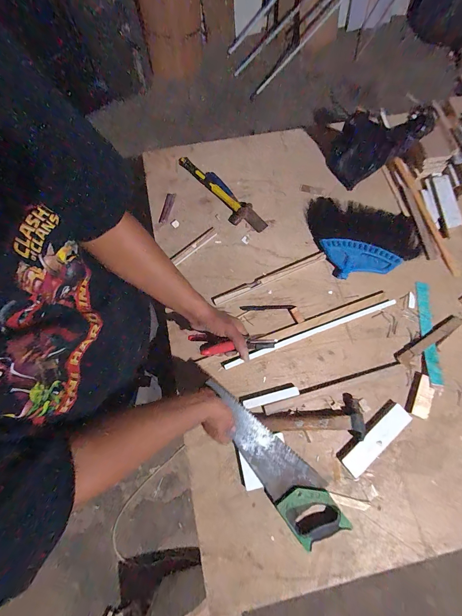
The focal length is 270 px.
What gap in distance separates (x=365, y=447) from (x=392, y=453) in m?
0.073

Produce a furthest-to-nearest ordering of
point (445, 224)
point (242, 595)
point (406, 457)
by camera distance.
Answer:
point (445, 224), point (406, 457), point (242, 595)

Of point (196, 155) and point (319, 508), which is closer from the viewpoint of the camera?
point (319, 508)

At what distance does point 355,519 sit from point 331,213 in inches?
30.54

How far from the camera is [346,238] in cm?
76.6

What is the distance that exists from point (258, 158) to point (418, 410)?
0.826 meters

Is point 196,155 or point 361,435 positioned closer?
point 361,435

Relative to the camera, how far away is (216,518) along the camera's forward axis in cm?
64.4

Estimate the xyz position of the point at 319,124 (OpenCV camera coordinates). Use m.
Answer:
(0.266, -0.552, 0.774)

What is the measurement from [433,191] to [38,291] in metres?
1.017

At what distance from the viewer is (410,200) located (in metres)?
0.784

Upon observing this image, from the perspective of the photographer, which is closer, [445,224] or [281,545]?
[281,545]

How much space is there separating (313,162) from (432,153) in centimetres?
33.3

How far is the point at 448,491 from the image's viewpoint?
25.33 inches

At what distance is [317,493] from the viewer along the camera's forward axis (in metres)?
0.612

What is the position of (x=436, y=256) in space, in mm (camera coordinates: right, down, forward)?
(591, -149, 766)

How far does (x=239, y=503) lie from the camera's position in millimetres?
645

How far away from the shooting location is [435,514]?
631 mm

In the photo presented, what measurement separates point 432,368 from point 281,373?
38.1 cm

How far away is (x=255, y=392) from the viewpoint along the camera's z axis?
2.246 feet

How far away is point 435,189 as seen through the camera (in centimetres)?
79.1

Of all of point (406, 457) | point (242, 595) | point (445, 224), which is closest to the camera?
point (242, 595)

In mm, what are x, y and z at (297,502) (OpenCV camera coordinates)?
(144, 417, 606)
